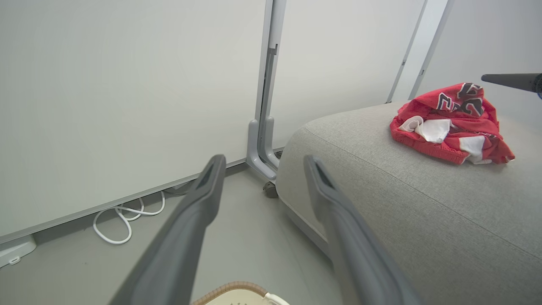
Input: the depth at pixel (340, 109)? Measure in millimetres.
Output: The photo places pixel (340, 109) at a depth of 1132 mm.
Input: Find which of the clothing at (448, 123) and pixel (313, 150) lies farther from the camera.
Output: Out of the clothing at (448, 123) and pixel (313, 150), the one further from the camera is pixel (313, 150).
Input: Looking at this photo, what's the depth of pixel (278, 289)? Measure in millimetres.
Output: Along the camera's viewing axis, pixel (278, 289) is 501 mm out.
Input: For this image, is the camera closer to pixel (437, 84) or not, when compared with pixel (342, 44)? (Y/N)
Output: N.
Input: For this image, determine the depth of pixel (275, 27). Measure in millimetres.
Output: The camera sees pixel (275, 27) at a depth of 661 mm.
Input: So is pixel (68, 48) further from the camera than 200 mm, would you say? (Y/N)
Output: Y.
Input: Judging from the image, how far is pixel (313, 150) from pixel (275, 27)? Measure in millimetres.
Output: From pixel (313, 150) to pixel (275, 27) it is 436 mm.
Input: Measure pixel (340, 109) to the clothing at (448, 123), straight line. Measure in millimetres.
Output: A string stretched from pixel (340, 109) to the clothing at (448, 123) would measure 783 mm.
